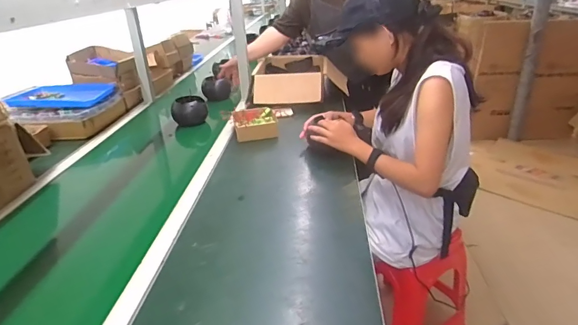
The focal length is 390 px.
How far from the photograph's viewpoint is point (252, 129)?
4.220 ft

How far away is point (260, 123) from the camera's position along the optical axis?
4.304ft

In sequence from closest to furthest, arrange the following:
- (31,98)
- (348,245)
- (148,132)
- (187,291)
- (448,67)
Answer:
(187,291)
(348,245)
(448,67)
(31,98)
(148,132)

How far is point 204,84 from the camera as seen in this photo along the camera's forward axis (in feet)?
5.644

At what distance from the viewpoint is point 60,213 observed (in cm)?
118.6

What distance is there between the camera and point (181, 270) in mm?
726

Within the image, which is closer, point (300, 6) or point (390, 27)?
point (390, 27)

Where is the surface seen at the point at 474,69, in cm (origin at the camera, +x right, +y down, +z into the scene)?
(119.0, -59.6, 248.9)

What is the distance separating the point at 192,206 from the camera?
0.920 m

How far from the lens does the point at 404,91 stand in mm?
1029

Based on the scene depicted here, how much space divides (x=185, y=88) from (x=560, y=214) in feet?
7.209

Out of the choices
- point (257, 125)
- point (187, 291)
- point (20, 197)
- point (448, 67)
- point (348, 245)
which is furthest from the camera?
point (257, 125)

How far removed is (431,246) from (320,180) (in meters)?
0.391

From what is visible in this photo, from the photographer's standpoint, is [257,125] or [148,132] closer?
[257,125]

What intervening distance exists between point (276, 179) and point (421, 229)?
1.419 feet

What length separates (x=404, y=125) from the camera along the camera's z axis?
1.002m

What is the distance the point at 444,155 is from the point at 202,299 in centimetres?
66.9

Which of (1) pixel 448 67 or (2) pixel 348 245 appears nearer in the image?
(2) pixel 348 245

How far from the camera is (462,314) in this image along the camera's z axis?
1.397 metres

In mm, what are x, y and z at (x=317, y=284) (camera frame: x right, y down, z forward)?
(49, 213, 675)

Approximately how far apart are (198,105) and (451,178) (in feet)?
2.973

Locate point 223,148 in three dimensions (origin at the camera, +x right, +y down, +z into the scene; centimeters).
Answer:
(-20.1, -4.2, 117.9)

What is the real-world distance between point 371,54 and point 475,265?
1.132m
